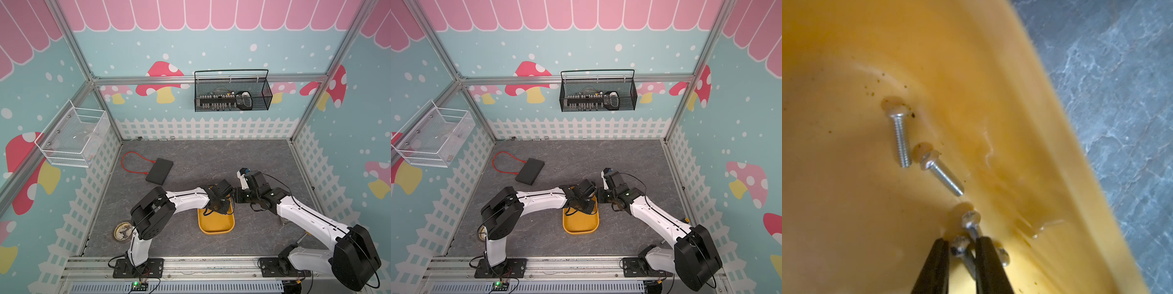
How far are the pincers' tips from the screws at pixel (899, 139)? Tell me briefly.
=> The separation between the fingertips and the screws at pixel (899, 139) measures 5 cm.
